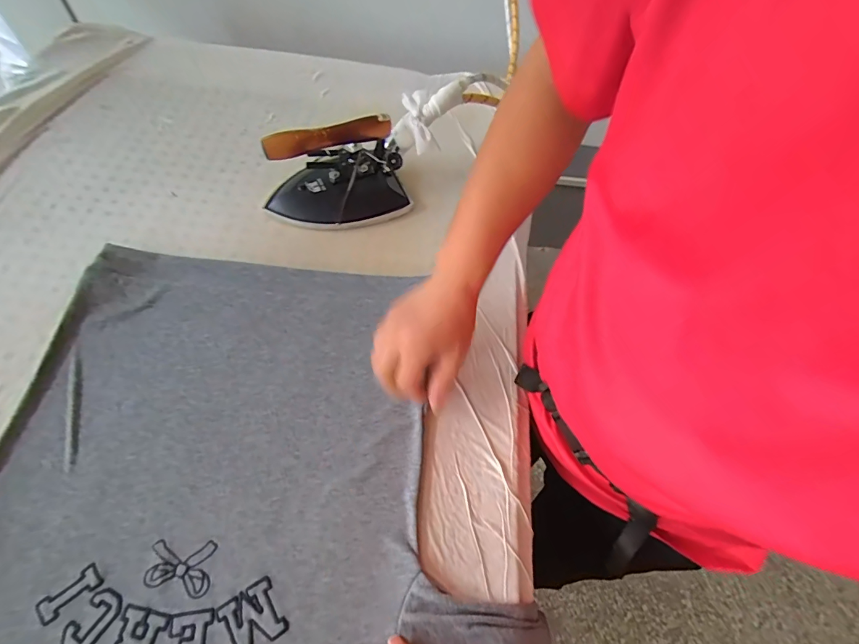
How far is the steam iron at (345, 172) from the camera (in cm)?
57.7
